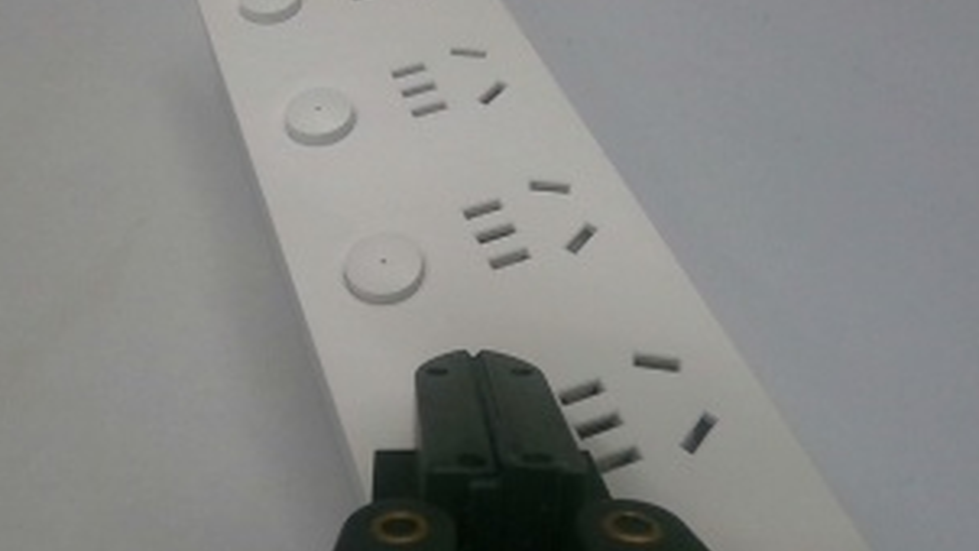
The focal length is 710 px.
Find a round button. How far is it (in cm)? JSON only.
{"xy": [387, 267], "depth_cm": 12.7}
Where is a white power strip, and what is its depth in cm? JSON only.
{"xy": [471, 241], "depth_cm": 13.0}
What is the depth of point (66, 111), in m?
0.20
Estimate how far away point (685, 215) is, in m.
0.17
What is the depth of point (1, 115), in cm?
19.7
